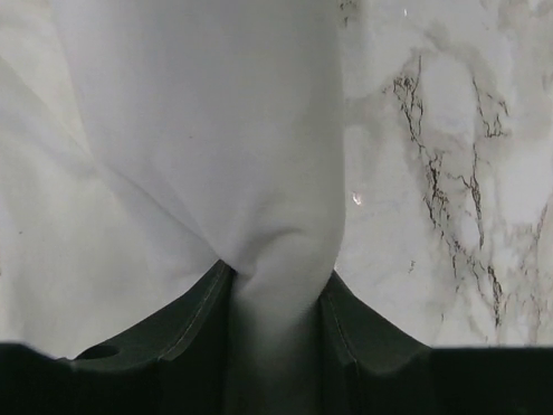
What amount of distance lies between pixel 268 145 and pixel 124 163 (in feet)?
0.177

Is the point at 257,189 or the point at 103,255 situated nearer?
the point at 257,189

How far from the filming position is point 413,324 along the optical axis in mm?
195

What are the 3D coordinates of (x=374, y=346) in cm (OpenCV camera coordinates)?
(1.7, 2.4, 7.6)

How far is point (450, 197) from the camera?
7.56 inches

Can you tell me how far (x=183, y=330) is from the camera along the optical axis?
87mm

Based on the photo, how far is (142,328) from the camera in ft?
0.292

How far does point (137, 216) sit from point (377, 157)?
0.098 meters

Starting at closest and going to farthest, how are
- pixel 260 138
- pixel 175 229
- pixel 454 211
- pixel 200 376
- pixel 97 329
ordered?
1. pixel 200 376
2. pixel 260 138
3. pixel 175 229
4. pixel 97 329
5. pixel 454 211

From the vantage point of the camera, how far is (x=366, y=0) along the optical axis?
0.175 metres

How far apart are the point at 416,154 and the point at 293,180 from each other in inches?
3.50

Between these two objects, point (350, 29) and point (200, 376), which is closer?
point (200, 376)

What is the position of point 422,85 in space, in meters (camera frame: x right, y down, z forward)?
(0.062, -0.052, 0.184)

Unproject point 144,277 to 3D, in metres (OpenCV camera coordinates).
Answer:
(-0.050, 0.027, 0.168)

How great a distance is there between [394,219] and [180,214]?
0.097 m

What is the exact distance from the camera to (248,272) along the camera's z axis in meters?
0.120

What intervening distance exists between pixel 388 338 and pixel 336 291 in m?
0.030

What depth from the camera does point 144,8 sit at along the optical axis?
4.53 inches

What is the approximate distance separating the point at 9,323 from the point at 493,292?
0.669 feet

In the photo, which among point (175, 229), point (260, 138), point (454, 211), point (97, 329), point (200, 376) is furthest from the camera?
point (454, 211)

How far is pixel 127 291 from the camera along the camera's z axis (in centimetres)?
16.8

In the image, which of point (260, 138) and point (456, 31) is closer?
point (260, 138)

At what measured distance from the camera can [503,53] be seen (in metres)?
0.190
